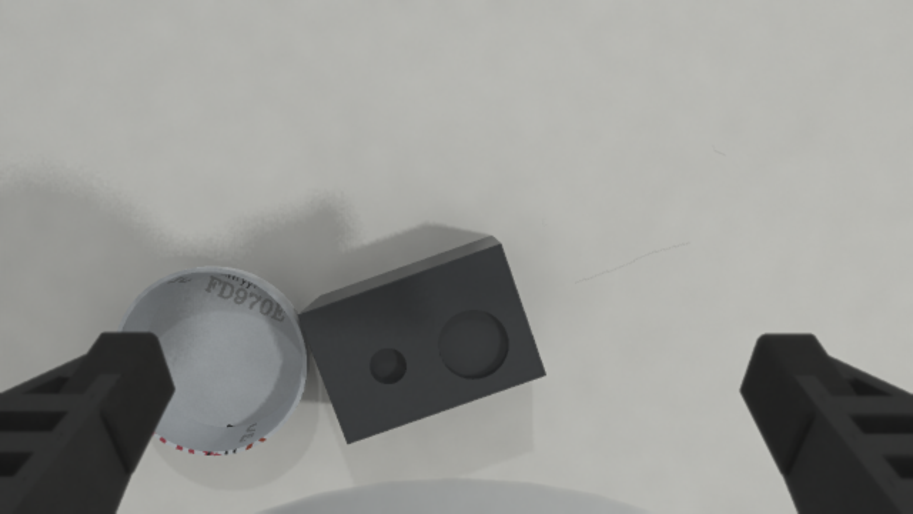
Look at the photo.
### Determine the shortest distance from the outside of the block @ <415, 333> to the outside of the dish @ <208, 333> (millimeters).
6 millimetres

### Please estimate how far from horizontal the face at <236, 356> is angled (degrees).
0°

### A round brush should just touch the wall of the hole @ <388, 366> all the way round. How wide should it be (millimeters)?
13 millimetres

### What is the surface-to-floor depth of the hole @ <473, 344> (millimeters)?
4 millimetres

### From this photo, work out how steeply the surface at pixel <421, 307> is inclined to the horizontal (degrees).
0°

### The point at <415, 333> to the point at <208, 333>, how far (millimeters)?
92 millimetres

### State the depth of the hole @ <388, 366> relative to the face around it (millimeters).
6 millimetres

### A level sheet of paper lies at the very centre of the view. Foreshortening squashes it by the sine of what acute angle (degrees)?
84°

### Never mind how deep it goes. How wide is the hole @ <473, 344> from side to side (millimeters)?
25 millimetres

